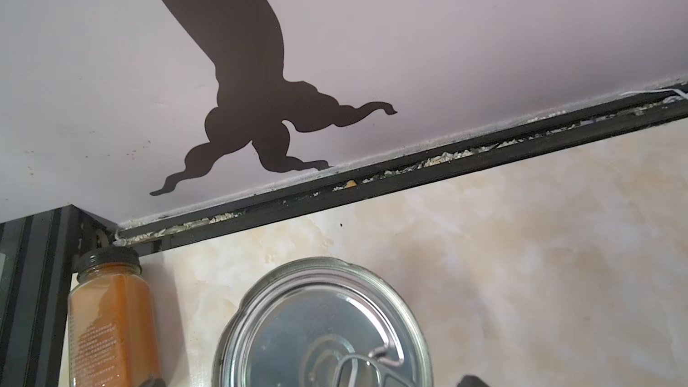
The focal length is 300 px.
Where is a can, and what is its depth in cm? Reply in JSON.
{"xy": [322, 373], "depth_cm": 11.7}
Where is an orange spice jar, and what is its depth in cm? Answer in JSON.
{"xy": [113, 337], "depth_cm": 20.2}
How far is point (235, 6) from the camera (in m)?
0.18
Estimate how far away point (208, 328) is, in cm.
23.9
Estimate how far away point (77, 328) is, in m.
0.21
